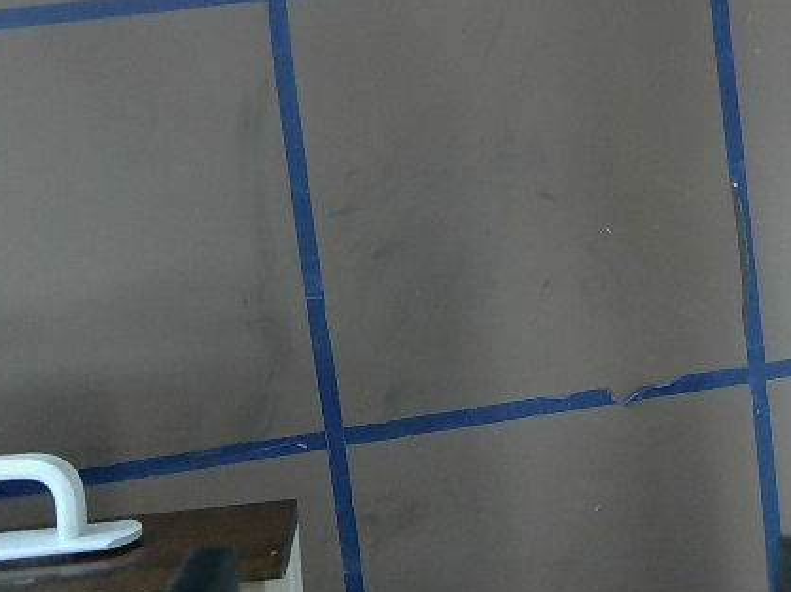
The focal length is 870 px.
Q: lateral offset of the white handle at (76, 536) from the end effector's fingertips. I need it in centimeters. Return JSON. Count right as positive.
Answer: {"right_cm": -14.2}
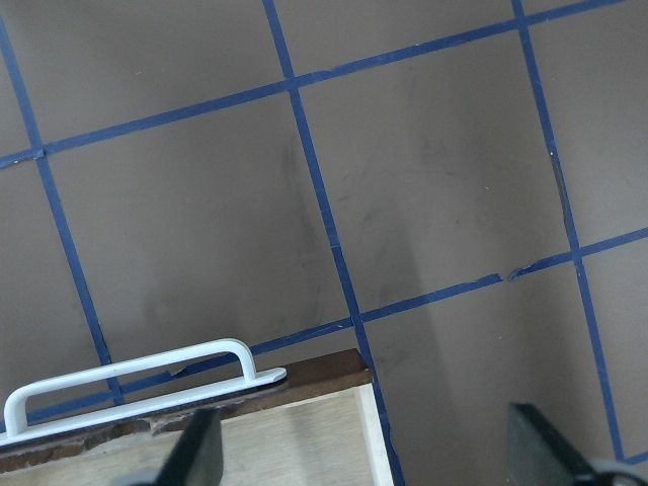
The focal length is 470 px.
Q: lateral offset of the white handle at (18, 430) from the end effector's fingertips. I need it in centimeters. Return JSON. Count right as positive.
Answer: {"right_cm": -21.5}
